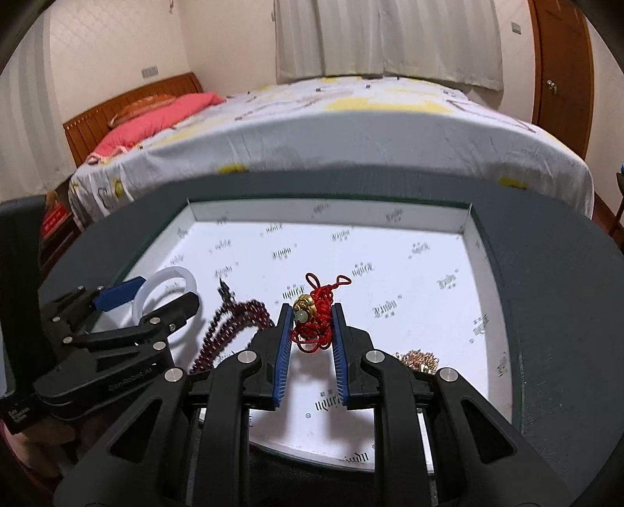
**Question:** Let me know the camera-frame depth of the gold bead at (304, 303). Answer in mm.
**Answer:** 121

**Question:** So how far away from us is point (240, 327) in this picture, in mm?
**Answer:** 170

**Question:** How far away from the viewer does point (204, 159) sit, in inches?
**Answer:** 19.7

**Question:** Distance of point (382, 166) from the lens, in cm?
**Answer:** 39.3

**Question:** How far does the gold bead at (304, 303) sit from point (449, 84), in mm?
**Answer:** 1854

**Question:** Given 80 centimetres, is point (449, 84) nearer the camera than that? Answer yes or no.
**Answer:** no

